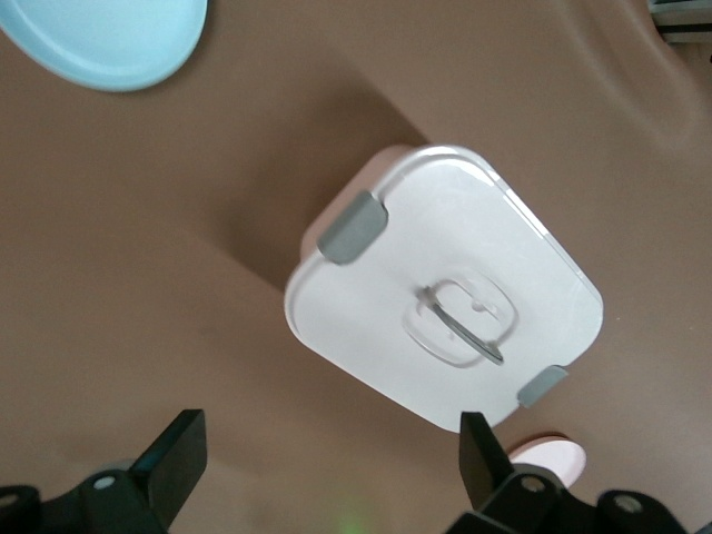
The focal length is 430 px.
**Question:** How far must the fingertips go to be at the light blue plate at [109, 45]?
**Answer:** about 16.5 in

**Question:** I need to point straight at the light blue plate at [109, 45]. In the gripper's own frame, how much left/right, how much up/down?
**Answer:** left: 8.7 in, up: 9.9 in

